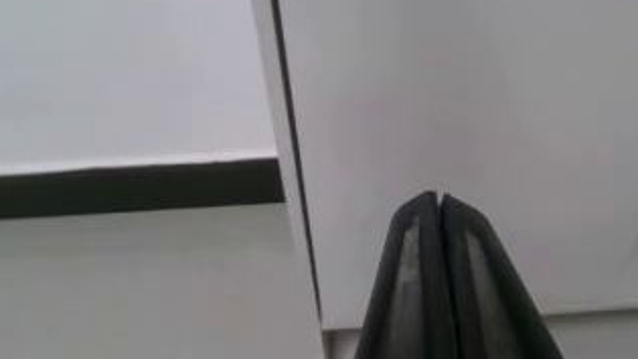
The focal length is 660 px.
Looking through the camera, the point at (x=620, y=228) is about 43.3 centimeters away.
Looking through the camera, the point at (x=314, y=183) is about 39.1 centimeters away.
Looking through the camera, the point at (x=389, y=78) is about 33.9 centimeters away.
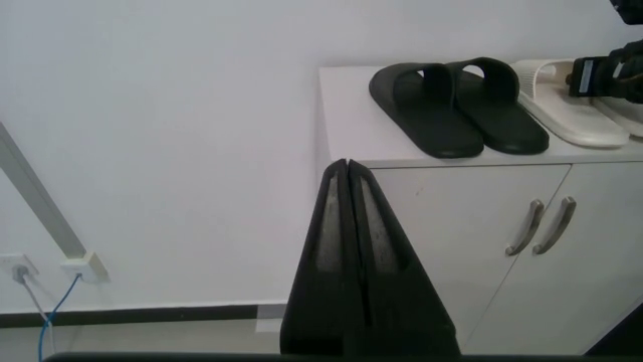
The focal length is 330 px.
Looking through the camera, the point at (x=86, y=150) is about 57.3 centimeters away.
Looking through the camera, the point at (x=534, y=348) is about 57.8 centimeters away.
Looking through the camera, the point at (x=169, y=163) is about 60.1 centimeters away.
